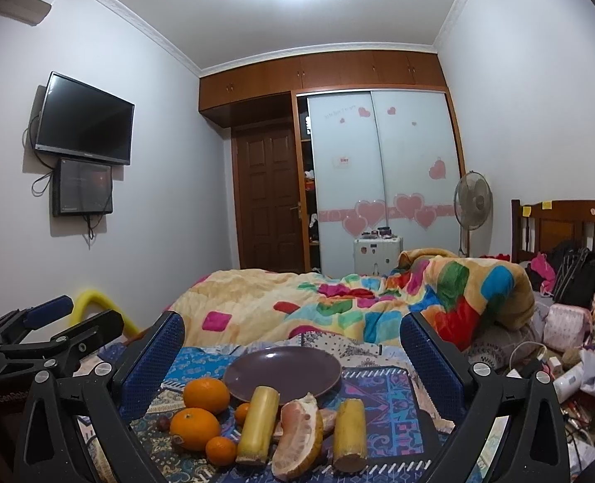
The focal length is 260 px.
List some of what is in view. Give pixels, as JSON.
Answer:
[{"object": "black backpack", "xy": [579, 278]}]

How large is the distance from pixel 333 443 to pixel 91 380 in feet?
0.858

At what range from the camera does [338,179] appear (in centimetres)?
222.5

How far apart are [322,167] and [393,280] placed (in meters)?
1.392

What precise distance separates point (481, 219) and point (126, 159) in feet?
8.146

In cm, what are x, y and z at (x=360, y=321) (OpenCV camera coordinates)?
(17.7, 22.5, 68.2)

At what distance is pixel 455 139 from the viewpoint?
1.934 metres

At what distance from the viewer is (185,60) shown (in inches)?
75.37

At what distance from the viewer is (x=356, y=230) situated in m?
2.221

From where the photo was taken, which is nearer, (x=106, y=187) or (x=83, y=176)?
(x=83, y=176)

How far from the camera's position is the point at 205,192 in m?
2.538

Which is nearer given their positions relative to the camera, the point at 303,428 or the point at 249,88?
the point at 303,428

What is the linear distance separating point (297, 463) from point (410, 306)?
0.672 metres

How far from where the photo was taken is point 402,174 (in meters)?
2.092

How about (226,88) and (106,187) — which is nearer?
(106,187)

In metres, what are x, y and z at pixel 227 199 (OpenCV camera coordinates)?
(-0.861, -0.516, 3.046)

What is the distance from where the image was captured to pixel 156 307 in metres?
1.645

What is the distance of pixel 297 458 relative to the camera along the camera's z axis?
0.188 metres
